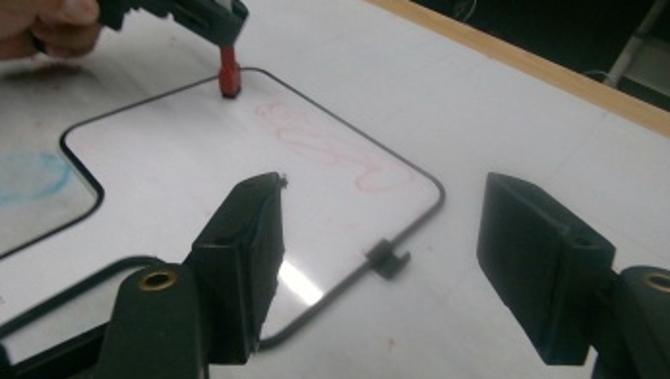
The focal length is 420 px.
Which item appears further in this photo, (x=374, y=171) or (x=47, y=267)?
(x=374, y=171)

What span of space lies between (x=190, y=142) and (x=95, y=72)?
0.123 m

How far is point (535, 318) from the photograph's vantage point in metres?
0.082

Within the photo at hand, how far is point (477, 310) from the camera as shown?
209 millimetres

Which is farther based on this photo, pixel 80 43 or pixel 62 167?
pixel 80 43

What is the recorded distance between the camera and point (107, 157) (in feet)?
0.853

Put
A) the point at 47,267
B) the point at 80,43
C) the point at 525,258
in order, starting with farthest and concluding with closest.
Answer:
the point at 80,43 > the point at 47,267 > the point at 525,258

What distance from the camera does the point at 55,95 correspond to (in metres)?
0.306

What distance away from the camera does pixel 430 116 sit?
1.088 ft

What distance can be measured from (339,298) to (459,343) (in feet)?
0.198

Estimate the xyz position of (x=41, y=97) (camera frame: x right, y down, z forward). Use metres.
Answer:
(-0.208, -0.065, 0.303)

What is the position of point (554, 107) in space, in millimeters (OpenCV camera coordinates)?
(193, -72, 363)

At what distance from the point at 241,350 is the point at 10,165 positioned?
0.823 ft

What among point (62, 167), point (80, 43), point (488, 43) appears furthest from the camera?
point (488, 43)

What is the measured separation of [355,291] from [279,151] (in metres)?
0.112

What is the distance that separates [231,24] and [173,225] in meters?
0.129

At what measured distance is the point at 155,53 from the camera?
36.3cm

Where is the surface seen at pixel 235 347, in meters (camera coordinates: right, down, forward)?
(-0.018, 0.029, 0.077)

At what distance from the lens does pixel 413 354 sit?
0.189 m

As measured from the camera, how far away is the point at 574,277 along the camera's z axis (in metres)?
0.073

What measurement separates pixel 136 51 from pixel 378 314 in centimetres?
30.4

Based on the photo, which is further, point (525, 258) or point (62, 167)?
point (62, 167)

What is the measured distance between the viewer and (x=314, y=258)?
0.719 feet
